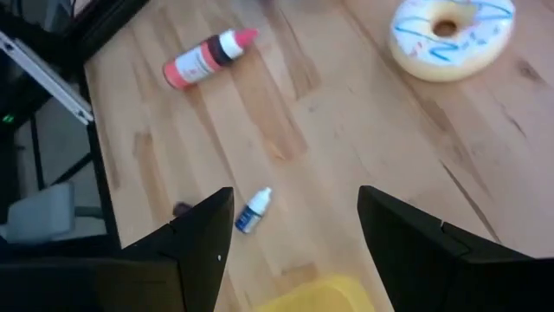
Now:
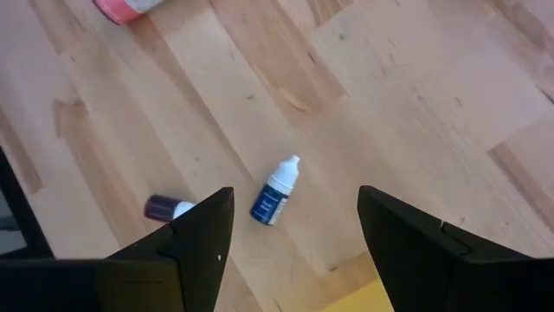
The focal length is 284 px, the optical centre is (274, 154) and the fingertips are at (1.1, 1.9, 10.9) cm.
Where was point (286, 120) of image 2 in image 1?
[269, 163]
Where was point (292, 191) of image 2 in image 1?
[264, 211]
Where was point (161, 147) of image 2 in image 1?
[191, 170]
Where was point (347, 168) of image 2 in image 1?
[304, 201]
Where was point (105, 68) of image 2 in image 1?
[167, 116]
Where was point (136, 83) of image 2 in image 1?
[183, 127]
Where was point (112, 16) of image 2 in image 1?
[173, 84]
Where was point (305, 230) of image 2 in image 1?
[270, 241]
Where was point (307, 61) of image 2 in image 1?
[287, 124]
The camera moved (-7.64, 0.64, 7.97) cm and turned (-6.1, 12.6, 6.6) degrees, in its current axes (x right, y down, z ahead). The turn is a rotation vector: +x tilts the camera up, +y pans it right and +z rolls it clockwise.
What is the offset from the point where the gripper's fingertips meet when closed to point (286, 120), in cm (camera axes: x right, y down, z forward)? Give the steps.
Same point in image 1: (269, 163)
Lens distortion: small
With the camera's turn undone = (269, 163) rotated by (6.1, -12.6, -6.6) degrees = (205, 137)
Disparity in x = 205 − 286 = -81 px
Pixels from centre = 205 − 274 = -69 px
Depth = (focal length × move right − pixels from centre × move ahead) ÷ disparity = (284 × (-7.64) − (-69) × 7.97) ÷ (-81) = (-2169.76 − (-549.93)) ÷ (-81) = -1619.83 ÷ (-81) = 20.0 cm
Right of the camera = (x − centre x) × depth ÷ focal length = (286 − 274) × 20.0 ÷ 284 = 0.8 cm
Down from the camera = (y − centre y) × depth ÷ focal length = (120 − 154) × 20.0 ÷ 284 = -2.4 cm
From the fingertips = (right, down, depth) − fingertips = (0.8, -2.4, 20.0) − (1.1, 1.9, 10.9) = (-0.3, -4.3, 9.1) cm
Between the fingers? no
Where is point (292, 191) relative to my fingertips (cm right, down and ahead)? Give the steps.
Same point in image 1: (264, 211)
Lens distortion: small
With the camera's turn undone = (264, 211) rotated by (6.1, -12.6, -6.6) degrees = (206, 186)
Disparity in x = 206 − 292 = -86 px
Pixels from centre = 206 − 274 = -68 px
Depth = (focal length × move right − pixels from centre × move ahead) ÷ disparity = (284 × (-7.64) − (-68) × 7.97) ÷ (-86) = (-2169.76 − (-541.96)) ÷ (-86) = -1627.8 ÷ (-86) = 18.9 cm
Right of the camera = (x − centre x) × depth ÷ focal length = (292 − 274) × 18.9 ÷ 284 = 1.2 cm
Down from the camera = (y − centre y) × depth ÷ focal length = (191 − 154) × 18.9 ÷ 284 = 2.5 cm
From the fingertips = (right, down, depth) − fingertips = (1.2, 2.5, 18.9) − (1.1, 1.9, 10.9) = (0.1, 0.6, 8.0) cm
Between the fingers? no
